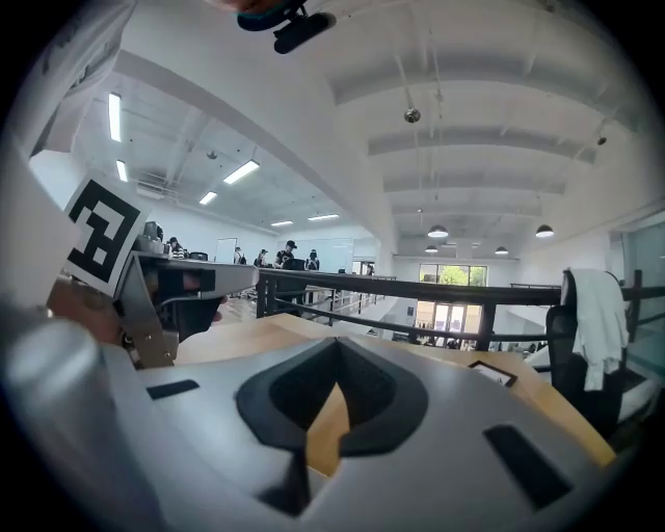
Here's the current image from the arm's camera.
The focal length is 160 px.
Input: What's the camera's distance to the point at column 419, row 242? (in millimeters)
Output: 5192
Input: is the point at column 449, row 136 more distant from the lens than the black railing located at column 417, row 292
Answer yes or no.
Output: yes
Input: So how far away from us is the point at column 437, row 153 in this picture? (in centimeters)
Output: 250.1
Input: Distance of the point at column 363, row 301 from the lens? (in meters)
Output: 3.561
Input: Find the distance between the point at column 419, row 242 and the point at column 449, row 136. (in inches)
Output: 143.6
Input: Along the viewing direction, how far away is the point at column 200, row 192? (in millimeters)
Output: 4116
